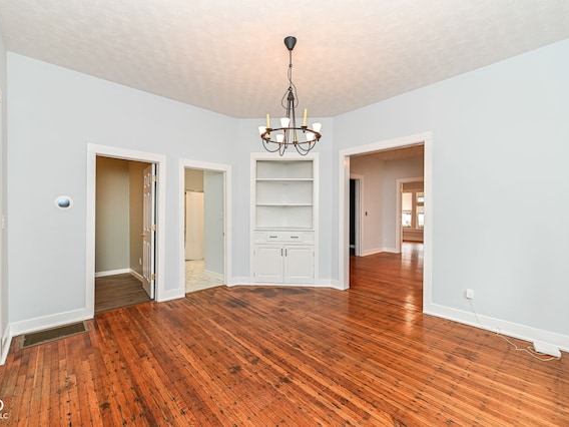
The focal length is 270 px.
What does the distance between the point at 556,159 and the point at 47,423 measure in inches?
185

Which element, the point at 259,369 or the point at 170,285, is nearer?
the point at 259,369

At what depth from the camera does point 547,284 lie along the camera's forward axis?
2759 millimetres

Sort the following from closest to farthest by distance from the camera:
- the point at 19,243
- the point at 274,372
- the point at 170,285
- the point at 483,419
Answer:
1. the point at 483,419
2. the point at 274,372
3. the point at 19,243
4. the point at 170,285

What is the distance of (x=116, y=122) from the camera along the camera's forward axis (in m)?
3.52

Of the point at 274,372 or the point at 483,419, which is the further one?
the point at 274,372

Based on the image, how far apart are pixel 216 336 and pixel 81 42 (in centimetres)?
329

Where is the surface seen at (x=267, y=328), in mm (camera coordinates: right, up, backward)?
(-191, -1313, -3086)

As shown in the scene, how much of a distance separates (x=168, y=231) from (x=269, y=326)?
2080 millimetres

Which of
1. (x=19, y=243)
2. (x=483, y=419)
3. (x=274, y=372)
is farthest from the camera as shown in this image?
(x=19, y=243)

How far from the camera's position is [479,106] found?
10.4 ft

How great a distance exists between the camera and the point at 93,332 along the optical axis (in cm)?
294

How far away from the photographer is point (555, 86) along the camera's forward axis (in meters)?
2.71

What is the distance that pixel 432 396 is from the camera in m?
1.98

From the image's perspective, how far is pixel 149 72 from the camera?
10.6 ft

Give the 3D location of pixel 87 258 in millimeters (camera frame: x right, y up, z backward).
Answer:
(-2410, -548, -3285)

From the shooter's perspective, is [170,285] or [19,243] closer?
[19,243]

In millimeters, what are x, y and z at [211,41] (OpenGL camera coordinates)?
(-713, 1681, -2640)

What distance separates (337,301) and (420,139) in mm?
2539

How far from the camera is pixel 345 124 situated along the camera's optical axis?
14.8ft

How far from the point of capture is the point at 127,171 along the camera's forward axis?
5.71m

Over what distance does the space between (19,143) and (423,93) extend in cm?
481

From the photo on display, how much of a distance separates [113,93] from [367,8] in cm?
318
